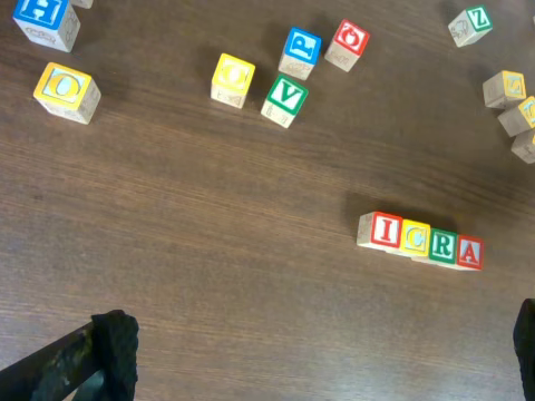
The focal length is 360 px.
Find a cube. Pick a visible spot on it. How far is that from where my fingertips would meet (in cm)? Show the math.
Where the fingertips would meet: pixel (311, 329), depth ≈ 9.5 cm
Cube: pixel (67, 94), depth ≈ 26.7 cm
Forward = object depth - fingertip depth = 26.7 - 9.5 = 17.2 cm
Right of the fingertips ≈ -18.3 cm
Down from the fingertips ≈ -11.3 cm
Distance = √(forward² + right² + down²) = √(17.2² + (-18.3)² + (-11.3)²) = 27.5 cm
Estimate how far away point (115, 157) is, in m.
0.297
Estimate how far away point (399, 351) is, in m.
0.341
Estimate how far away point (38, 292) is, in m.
0.265
